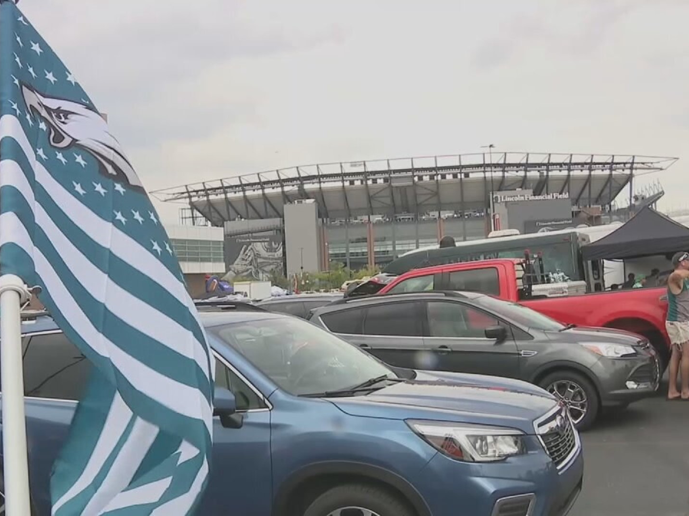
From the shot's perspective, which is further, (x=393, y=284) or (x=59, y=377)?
(x=393, y=284)

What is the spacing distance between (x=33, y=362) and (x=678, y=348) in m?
7.59

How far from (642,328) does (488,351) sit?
129 inches

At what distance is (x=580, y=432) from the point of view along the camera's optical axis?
765 cm

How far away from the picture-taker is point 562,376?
7680 millimetres

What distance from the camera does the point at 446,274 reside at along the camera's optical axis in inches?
462

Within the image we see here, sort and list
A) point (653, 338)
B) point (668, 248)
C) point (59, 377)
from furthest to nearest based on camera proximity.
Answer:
point (668, 248) → point (653, 338) → point (59, 377)

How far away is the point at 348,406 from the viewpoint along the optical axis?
386 cm

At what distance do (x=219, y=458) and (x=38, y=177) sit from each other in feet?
6.89

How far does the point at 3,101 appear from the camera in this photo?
2234mm

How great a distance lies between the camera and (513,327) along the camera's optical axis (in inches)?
312

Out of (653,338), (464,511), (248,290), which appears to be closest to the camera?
(464,511)

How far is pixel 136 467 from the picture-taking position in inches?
94.6

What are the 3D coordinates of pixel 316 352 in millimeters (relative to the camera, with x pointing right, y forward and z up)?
(-186, 4782, -635)

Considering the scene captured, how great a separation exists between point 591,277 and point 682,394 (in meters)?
7.24

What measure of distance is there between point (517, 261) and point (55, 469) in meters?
10.1

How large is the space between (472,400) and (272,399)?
1.15 m

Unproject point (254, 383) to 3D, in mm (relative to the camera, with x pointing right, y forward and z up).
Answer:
(-511, 4021, -715)

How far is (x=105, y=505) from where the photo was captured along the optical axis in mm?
2371

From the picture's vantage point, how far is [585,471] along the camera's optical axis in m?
6.12

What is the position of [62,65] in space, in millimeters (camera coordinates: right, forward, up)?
(-1050, 2617, 720)

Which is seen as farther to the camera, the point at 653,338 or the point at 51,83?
the point at 653,338

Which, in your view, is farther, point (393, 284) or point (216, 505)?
point (393, 284)
